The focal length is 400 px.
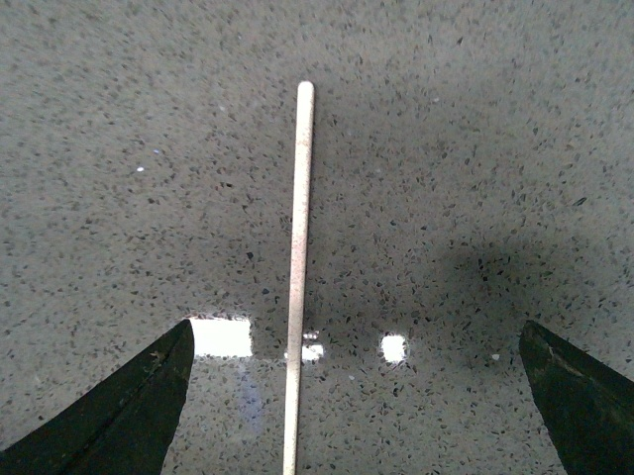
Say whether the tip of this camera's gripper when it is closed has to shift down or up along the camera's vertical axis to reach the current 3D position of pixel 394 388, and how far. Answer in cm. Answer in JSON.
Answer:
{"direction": "down", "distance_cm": 4.2}

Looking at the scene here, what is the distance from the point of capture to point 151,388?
7.7cm

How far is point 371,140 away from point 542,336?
0.111m

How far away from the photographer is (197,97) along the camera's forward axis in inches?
7.10

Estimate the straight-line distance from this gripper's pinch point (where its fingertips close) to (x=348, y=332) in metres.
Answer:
0.077

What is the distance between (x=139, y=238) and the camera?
0.180m

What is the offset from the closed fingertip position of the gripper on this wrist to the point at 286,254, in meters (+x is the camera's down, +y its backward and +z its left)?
(-0.017, -0.076, 0.022)

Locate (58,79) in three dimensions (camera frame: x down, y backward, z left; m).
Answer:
(-0.077, -0.184, 0.122)

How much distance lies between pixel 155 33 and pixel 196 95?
36 mm

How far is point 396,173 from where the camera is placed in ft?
0.573

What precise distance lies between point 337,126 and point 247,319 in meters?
0.096

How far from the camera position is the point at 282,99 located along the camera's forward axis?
0.178 meters

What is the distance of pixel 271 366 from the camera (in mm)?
176

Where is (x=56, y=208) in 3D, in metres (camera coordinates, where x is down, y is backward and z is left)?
(-0.016, -0.183, 0.122)

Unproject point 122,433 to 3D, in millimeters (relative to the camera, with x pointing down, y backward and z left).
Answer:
(34, -69, 34)

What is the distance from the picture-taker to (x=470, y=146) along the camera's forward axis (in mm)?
173

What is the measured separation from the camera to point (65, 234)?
0.182 m

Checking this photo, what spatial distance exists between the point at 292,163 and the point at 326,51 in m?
0.053

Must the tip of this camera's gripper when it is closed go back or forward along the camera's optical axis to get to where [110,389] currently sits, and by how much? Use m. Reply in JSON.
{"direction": "back", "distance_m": 0.028}

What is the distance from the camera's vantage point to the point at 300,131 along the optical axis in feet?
0.574

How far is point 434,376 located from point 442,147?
101mm

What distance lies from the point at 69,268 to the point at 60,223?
2.2 cm
